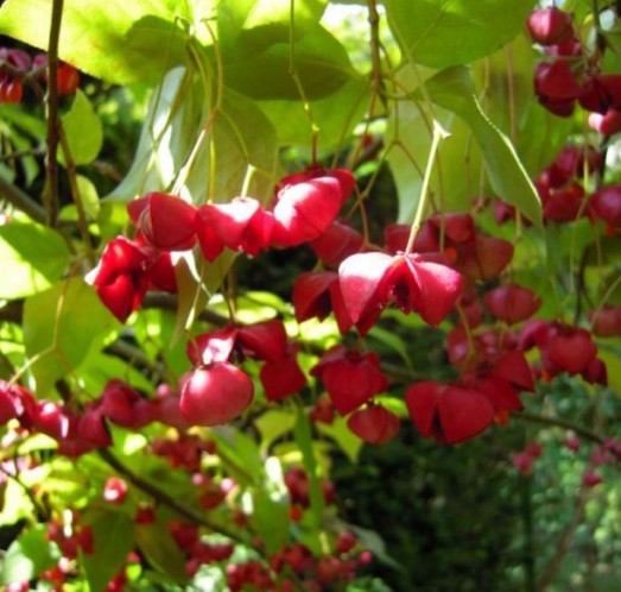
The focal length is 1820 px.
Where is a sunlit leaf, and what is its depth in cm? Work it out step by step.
Position in the image: (488, 140)
Edges: (442, 71), (540, 225)
Apparent size = sqrt((540 - 442)**2 + (225 - 71)**2) = 183 px
Actual size ~ 3.1 cm
Depth = focal length * actual size / apparent size = 1820 * 3.1 / 183 = 30.8 cm
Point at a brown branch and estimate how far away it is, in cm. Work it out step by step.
Position in the image: (166, 497)
Edges: (99, 453), (247, 543)
Apparent size = sqrt((247 - 99)**2 + (543 - 453)**2) = 173 px
Actual size ~ 4.6 cm
Depth = focal length * actual size / apparent size = 1820 * 4.6 / 173 = 48.4 cm
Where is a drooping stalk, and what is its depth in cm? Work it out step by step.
Position in the image: (425, 184)
Edges: (409, 252), (439, 125)
Apparent size = sqrt((439 - 409)**2 + (252 - 125)**2) = 130 px
Actual size ~ 2.0 cm
Depth = focal length * actual size / apparent size = 1820 * 2.0 / 130 = 28.0 cm
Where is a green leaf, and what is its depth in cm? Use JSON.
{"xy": [211, 148], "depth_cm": 29.9}
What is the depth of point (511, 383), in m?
0.351
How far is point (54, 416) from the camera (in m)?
0.360
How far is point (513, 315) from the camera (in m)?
0.387
